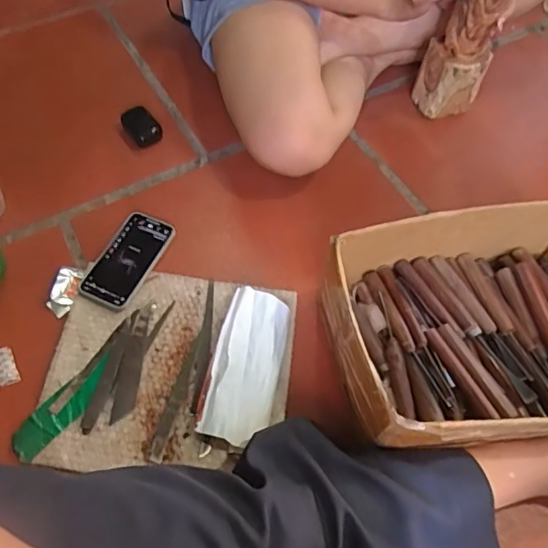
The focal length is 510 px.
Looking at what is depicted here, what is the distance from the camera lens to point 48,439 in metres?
0.592

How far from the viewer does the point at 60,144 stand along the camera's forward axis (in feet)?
2.587

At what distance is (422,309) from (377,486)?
23.3 centimetres

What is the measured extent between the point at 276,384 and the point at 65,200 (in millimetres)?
439

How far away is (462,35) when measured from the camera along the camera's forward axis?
79.1 centimetres

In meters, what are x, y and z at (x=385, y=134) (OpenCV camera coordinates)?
(0.185, -0.246, 0.901)

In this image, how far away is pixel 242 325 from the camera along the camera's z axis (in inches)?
25.95

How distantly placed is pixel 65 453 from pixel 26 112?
1.771 feet

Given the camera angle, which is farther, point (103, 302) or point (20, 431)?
point (103, 302)

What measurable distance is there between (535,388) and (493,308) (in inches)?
3.93

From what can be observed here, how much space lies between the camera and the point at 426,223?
0.624 m

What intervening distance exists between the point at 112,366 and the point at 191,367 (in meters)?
0.102

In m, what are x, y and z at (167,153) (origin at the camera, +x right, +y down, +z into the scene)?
(-0.184, -0.203, 0.823)

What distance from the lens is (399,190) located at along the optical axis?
833 mm

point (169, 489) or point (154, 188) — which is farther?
point (154, 188)

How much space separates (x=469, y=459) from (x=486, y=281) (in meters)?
0.231

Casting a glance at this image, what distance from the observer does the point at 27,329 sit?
655 millimetres

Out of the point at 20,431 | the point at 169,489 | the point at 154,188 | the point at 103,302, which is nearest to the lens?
the point at 169,489

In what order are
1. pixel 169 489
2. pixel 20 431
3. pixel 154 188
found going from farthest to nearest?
pixel 154 188
pixel 20 431
pixel 169 489

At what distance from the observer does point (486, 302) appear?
0.660 metres

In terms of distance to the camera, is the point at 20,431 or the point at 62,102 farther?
the point at 62,102

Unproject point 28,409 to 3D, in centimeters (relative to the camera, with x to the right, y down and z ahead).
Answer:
(-30.9, 16.7, 61.0)

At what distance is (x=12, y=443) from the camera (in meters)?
0.589
